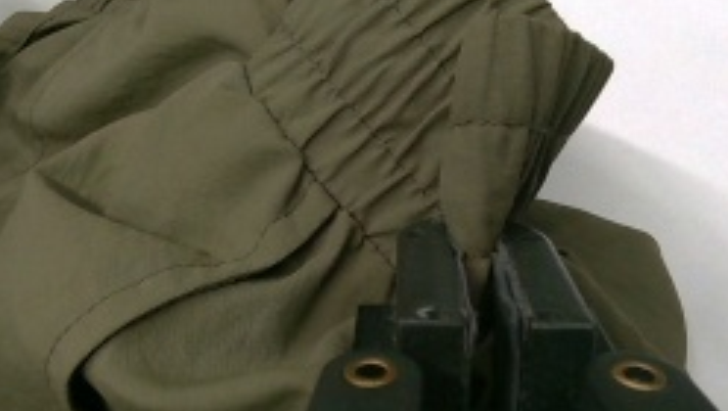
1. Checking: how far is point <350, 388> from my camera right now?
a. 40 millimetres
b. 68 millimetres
b. 68 millimetres
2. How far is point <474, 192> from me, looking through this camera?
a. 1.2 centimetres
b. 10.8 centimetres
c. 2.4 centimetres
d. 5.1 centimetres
b. 10.8 centimetres
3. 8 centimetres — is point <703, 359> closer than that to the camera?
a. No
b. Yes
a. No
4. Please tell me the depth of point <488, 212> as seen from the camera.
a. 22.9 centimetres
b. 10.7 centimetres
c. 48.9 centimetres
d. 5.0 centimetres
b. 10.7 centimetres
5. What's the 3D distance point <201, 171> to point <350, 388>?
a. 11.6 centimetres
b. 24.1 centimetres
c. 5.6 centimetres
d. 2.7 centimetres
a. 11.6 centimetres
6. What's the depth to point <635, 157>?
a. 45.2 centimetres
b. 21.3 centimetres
b. 21.3 centimetres
